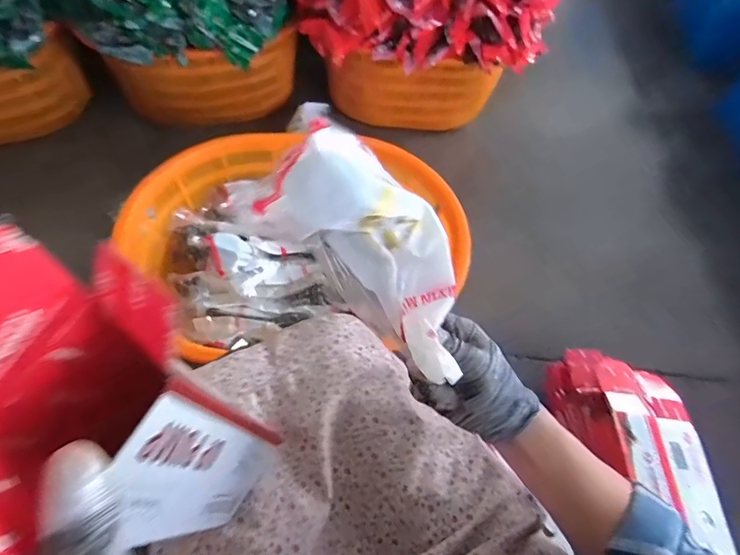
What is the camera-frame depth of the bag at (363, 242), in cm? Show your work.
Edges: (231, 192), (459, 380)
True size parallel to the image plane ≈ 24.0 cm
Apparent size = √((459 − 231)² + (380 − 192)²) = 296 px
Focal length ≈ 440 px
Distance = focal length × true size ÷ apparent size = 440 × 24.0 ÷ 296 = 35.7 cm
